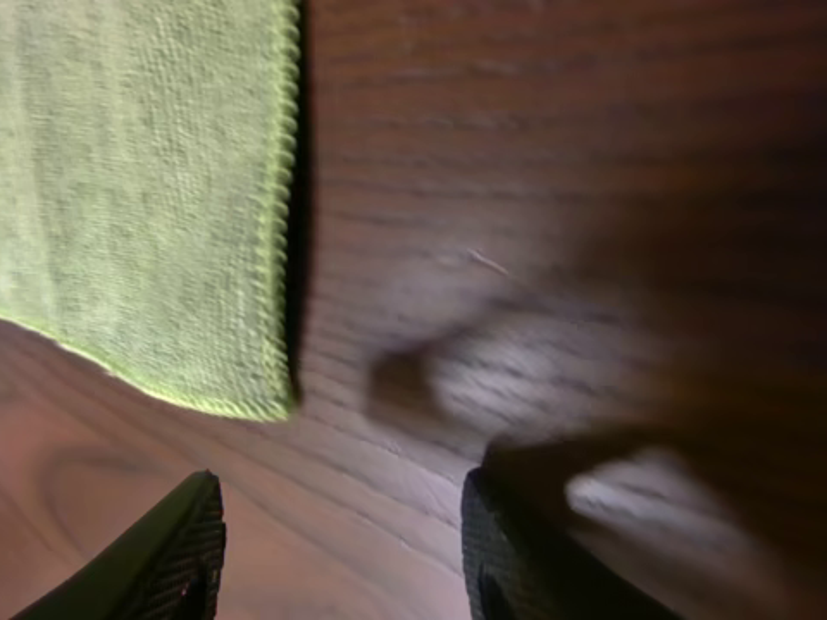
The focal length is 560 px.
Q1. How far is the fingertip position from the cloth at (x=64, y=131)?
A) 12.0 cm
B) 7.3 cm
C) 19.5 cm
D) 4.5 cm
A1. A)

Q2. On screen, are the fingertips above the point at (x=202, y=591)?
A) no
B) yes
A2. B)

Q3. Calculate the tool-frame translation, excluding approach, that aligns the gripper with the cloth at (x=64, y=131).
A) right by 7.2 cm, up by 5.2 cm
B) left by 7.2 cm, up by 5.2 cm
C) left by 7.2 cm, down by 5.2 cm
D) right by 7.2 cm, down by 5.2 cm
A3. B)

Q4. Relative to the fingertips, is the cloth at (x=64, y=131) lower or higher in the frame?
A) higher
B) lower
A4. A)

